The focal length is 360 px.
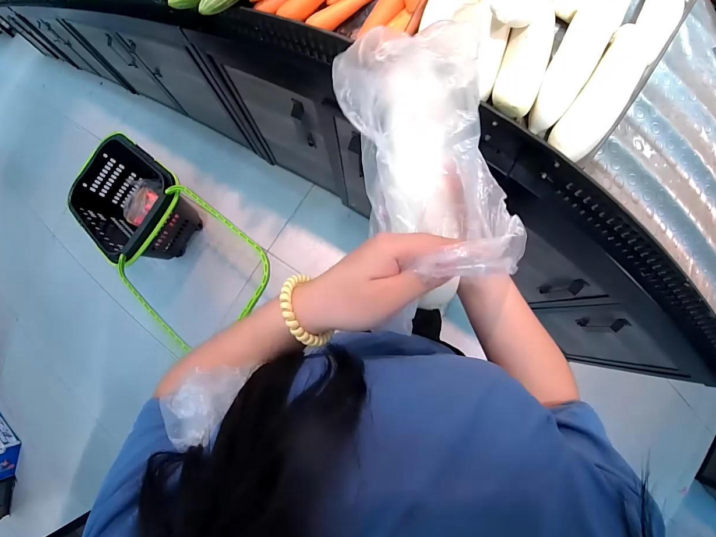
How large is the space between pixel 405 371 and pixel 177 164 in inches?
64.01

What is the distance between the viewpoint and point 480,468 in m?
0.183

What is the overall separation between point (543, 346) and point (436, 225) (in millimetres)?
188

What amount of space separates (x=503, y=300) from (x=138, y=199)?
1508 millimetres

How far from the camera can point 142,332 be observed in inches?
56.08

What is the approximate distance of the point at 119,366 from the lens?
145.8 cm

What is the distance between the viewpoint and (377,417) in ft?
0.702

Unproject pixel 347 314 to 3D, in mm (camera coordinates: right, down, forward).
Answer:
(-7, 31, 236)

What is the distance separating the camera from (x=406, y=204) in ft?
0.916

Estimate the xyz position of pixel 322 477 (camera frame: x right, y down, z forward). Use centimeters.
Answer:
(-1.7, 11.1, 16.6)

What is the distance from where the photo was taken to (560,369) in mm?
336

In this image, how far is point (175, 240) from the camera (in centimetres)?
128.7

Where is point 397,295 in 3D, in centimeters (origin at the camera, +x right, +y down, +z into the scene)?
(2.6, 1.8, 23.5)

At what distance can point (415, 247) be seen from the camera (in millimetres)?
245

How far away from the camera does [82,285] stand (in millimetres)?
1425
